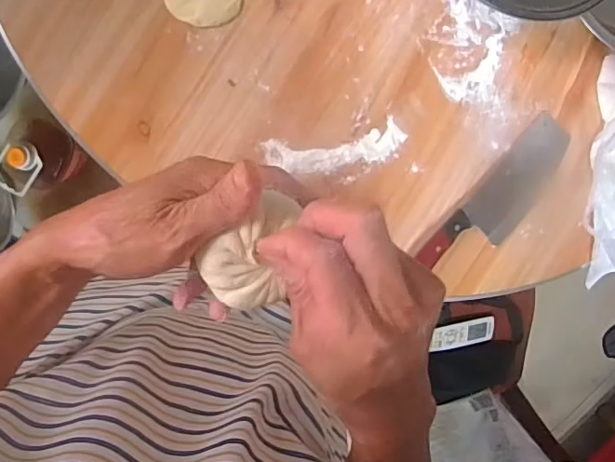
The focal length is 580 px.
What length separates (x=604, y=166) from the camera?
2.223 feet

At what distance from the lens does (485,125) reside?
701 millimetres

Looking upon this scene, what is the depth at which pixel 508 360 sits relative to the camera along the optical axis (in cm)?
112.4

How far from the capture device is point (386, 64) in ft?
2.20

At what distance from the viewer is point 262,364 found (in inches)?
16.34

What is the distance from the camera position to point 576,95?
70.6 centimetres

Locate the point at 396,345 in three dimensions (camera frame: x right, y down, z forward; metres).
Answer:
(0.046, 0.058, 0.283)

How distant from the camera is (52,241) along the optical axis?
30.1cm

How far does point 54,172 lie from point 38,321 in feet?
2.73

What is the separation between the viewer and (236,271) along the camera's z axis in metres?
0.32

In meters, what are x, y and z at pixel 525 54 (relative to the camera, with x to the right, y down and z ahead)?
(0.294, -0.213, 0.687)

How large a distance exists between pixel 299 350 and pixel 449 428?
2.917 ft

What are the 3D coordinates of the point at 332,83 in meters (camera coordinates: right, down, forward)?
(0.032, -0.173, 0.668)

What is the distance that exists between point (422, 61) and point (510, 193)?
209 mm

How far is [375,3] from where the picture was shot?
65.4 cm
